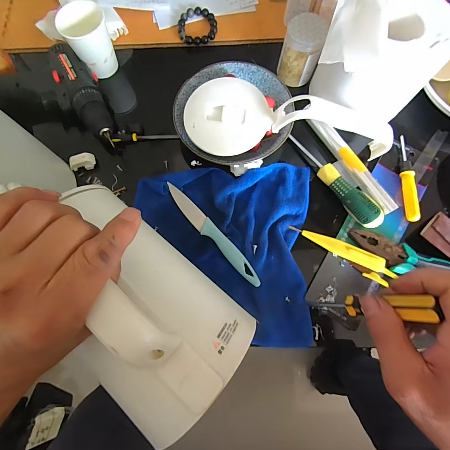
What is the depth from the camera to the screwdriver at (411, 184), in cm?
40.0
